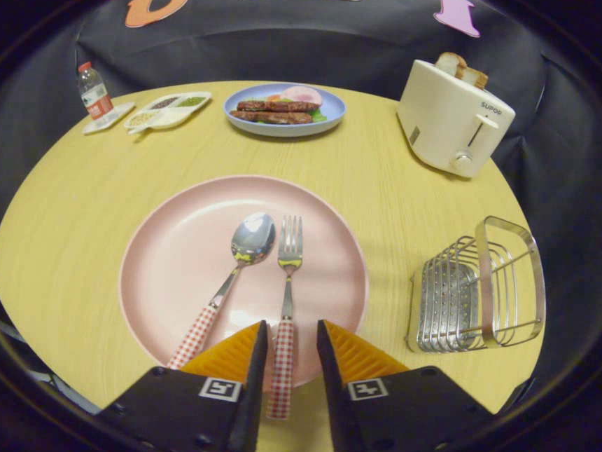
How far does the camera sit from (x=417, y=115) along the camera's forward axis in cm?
26.9

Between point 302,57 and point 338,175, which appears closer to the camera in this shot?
point 338,175

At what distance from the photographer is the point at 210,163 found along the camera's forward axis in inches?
9.91

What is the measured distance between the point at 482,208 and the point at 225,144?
0.385 m

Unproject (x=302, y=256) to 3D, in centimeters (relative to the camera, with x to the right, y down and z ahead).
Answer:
(0.1, 2.9, 18.3)

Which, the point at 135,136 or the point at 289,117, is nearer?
the point at 289,117

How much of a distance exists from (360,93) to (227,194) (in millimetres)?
456

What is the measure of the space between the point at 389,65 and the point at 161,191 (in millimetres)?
650

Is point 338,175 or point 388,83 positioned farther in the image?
point 388,83

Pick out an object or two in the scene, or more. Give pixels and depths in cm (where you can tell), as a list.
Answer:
- fork [290,265]: 17.6 cm
- wire cutlery holder [479,290]
- pink plate [174,262]: 16.5 cm
- spoon [241,258]: 17.3 cm
- cream toaster [453,116]: 19.9 cm
- small water bottle [94,94]

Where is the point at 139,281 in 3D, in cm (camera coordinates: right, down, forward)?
(-13.2, 5.2, 14.4)

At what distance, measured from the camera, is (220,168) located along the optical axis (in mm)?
249

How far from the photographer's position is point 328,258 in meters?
0.181

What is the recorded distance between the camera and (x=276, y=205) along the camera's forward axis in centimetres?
20.4

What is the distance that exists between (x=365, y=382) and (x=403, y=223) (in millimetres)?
195

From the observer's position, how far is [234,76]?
48.8 cm

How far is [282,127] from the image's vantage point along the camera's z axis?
0.838ft

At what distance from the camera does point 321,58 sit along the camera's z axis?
438mm
